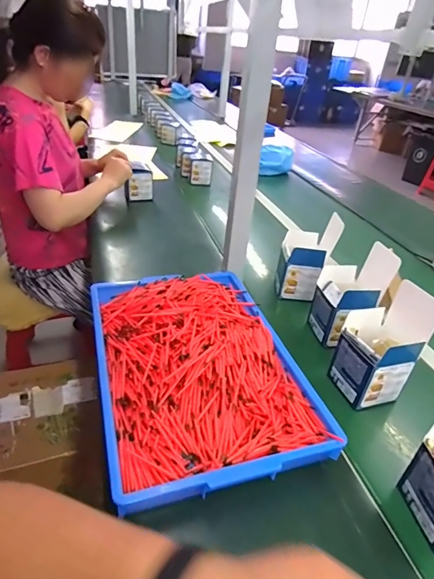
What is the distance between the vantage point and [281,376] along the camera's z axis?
57.2cm

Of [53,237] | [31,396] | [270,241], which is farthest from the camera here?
[270,241]

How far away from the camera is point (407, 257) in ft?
3.57

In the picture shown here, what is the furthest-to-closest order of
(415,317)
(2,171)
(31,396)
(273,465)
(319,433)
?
1. (2,171)
2. (31,396)
3. (415,317)
4. (319,433)
5. (273,465)

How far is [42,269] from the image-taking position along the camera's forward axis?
3.804ft

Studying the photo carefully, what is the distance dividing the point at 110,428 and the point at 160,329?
0.17 m

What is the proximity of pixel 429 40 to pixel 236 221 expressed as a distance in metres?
0.46

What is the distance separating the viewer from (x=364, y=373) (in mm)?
560

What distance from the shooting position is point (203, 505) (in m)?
0.47

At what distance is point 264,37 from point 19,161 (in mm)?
646

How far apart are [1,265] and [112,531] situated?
1228mm

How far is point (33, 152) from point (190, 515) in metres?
0.87

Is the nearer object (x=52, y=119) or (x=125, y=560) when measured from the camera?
(x=125, y=560)

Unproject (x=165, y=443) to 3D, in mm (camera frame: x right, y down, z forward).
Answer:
(-65, 194, 477)

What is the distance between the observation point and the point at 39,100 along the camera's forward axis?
101.2cm

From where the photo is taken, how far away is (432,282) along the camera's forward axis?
1.01m

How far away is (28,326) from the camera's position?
4.195ft

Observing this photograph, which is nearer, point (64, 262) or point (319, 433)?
point (319, 433)

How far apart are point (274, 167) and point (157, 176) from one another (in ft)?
1.65

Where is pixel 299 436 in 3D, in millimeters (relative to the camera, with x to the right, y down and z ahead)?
(106, 189, 487)

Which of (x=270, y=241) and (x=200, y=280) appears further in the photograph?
(x=270, y=241)

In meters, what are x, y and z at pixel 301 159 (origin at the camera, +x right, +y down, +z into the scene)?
(0.476, -0.730, 2.130)

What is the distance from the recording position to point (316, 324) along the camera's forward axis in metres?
0.73
